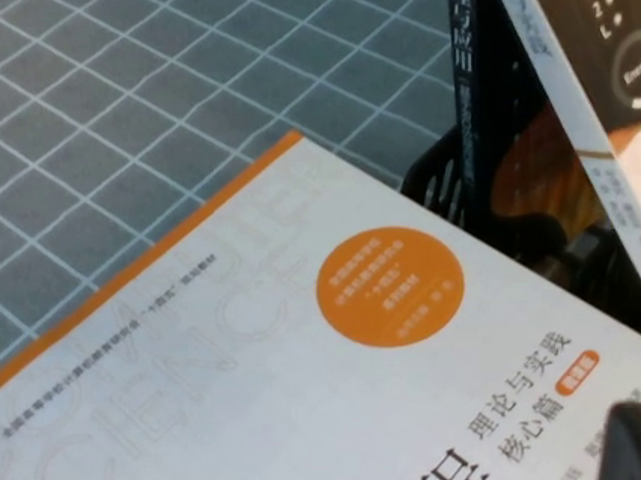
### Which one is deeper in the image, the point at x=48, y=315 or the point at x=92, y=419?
the point at x=48, y=315

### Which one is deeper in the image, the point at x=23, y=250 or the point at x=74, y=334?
the point at x=23, y=250

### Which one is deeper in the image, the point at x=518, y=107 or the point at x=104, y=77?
the point at x=104, y=77

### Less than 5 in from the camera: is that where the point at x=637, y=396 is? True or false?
false

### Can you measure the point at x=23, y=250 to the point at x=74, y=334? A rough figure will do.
7 in

